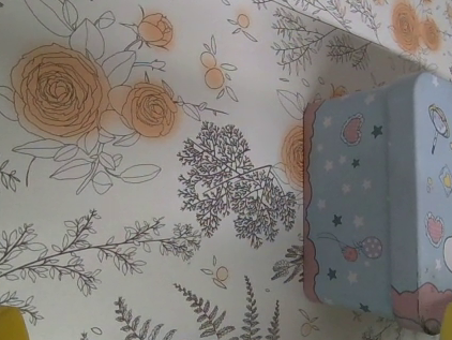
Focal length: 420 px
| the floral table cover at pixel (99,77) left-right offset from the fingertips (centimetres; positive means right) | -6 |
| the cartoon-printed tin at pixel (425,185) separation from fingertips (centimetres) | 14 |
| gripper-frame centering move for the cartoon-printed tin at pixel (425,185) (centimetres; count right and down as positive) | 9, 2 |
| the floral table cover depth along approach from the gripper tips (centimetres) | 11 |
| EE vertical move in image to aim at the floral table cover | up |
